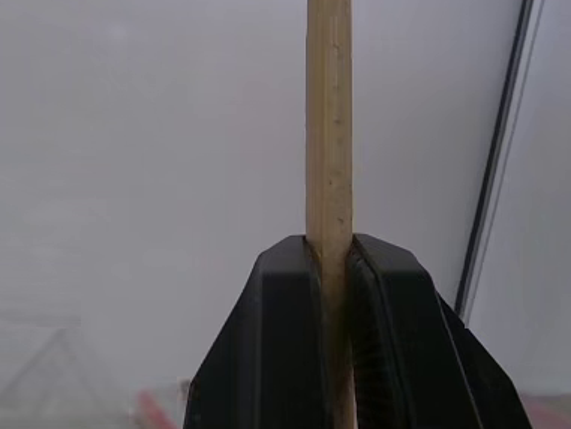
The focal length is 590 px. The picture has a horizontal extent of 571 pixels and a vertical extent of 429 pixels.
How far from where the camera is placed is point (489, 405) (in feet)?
0.21

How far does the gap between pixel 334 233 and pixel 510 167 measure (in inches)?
31.43

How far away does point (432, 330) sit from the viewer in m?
0.07

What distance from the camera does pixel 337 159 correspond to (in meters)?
0.10

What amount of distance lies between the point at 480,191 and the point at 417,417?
32.17 inches

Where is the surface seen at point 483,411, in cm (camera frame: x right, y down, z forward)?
(2.1, 2.1, 6.3)

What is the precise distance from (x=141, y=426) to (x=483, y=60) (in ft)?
1.99

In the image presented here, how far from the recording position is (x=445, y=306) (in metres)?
0.07

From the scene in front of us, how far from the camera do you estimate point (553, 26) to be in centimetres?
77.2

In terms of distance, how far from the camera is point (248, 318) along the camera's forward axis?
0.233 ft

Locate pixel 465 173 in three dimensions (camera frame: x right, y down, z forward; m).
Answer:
(0.246, -0.057, 0.816)

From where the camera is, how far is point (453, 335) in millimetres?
71

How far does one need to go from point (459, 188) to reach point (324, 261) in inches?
30.07

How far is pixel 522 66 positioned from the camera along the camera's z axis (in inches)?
31.14

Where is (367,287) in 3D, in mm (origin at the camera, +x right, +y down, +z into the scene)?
(11, 9, 78)

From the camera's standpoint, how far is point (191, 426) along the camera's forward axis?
64 millimetres
